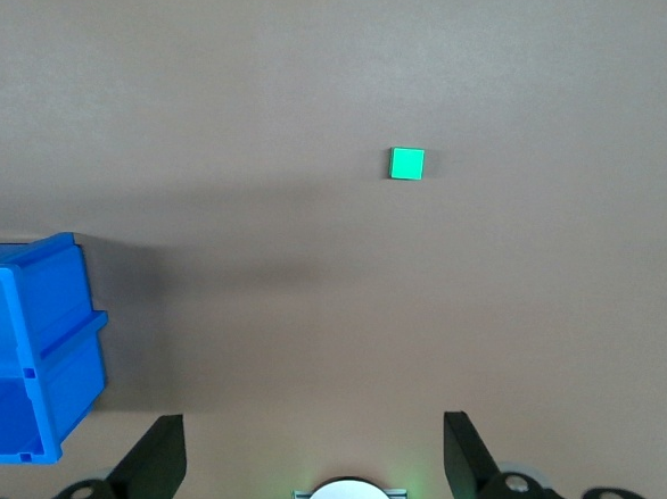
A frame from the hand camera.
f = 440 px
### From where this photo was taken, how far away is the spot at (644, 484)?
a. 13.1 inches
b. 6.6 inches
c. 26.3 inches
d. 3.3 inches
c

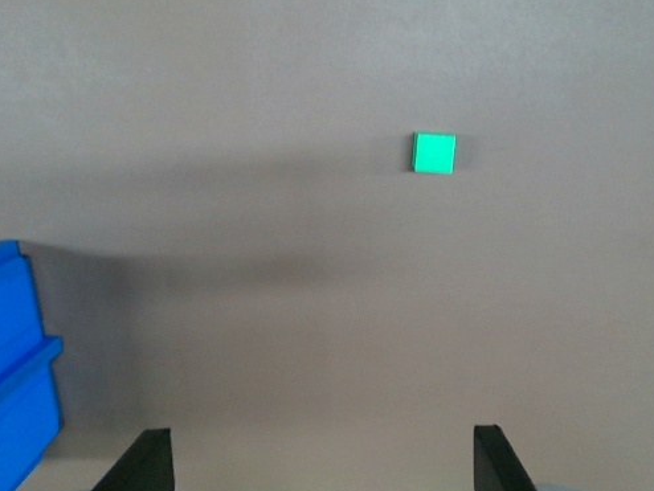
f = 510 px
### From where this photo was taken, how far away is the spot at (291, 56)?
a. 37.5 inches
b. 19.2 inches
b

